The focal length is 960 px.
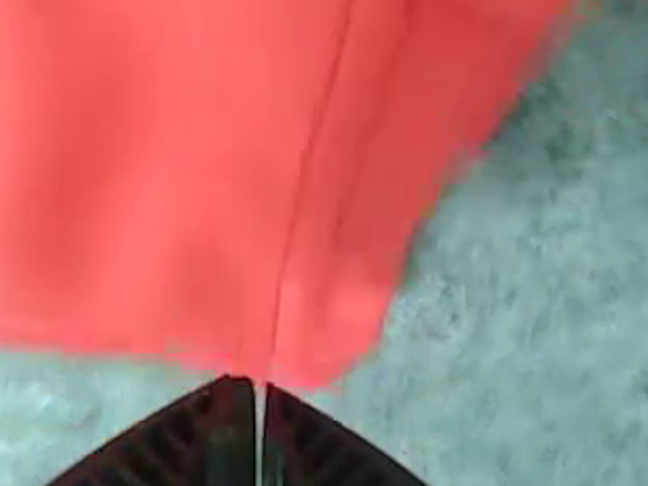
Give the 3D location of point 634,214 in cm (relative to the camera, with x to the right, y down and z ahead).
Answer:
(5.2, -0.5, 16.2)

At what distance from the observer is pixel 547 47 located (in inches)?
5.81

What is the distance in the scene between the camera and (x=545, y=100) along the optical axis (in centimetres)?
15.2

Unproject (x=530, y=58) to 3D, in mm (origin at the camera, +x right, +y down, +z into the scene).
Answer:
(32, -28, 148)

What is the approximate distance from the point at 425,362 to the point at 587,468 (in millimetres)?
41

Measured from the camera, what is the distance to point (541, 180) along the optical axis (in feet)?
0.520

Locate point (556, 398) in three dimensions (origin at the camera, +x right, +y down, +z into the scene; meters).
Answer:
(0.043, 0.029, 0.180)

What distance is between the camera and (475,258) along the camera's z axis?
0.545 feet

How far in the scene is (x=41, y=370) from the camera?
18.0cm

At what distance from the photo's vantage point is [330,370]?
17.6cm

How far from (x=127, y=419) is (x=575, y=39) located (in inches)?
4.24

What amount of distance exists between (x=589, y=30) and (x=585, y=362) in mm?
62

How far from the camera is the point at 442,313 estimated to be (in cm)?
17.1

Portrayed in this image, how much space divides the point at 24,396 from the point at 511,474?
0.096m

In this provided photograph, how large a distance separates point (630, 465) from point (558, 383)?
2.5 cm

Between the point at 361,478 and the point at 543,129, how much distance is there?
68 mm

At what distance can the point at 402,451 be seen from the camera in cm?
18.7

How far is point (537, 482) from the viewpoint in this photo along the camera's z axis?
19.0 cm
